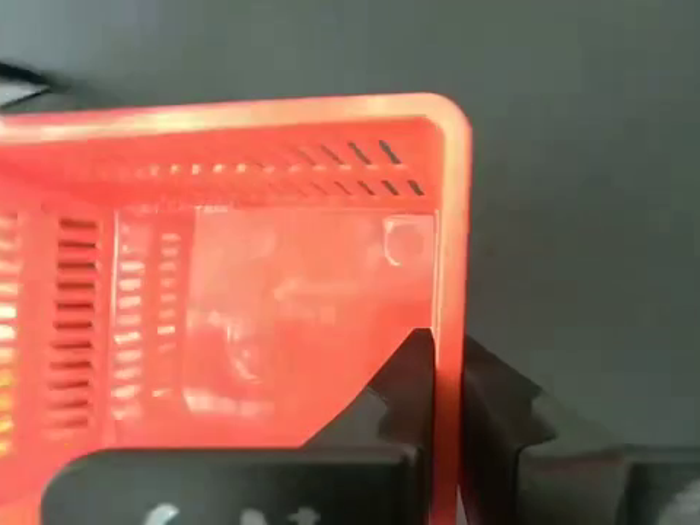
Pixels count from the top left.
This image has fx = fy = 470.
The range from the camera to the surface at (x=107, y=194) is 18 centimetres.
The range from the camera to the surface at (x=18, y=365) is 17 centimetres.
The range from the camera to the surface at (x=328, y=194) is 16 centimetres.
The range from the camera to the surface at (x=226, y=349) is 19 centimetres.
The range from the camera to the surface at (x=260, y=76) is 23 centimetres.
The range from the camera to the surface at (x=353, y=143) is 11 centimetres.
